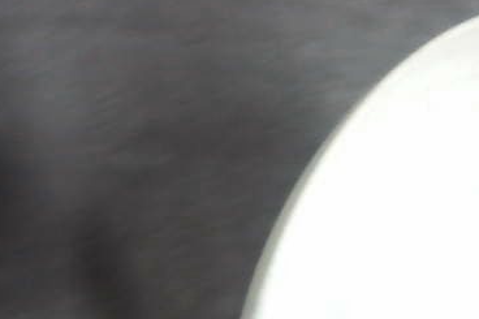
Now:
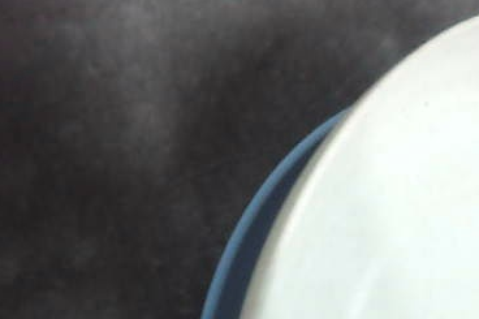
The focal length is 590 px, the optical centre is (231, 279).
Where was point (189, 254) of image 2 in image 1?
hidden
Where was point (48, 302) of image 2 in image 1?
hidden
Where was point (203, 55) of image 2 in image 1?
hidden
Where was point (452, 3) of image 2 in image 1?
hidden
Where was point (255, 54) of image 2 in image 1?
hidden
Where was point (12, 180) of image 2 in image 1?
hidden
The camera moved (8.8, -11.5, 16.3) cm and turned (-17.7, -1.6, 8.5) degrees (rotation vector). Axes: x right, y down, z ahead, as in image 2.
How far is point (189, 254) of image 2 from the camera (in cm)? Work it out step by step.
Match in image 1: hidden, so can't triangulate
Depth ≈ 17.7 cm
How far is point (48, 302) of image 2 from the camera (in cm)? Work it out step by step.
Match in image 1: hidden, so can't triangulate
Depth ≈ 16.0 cm
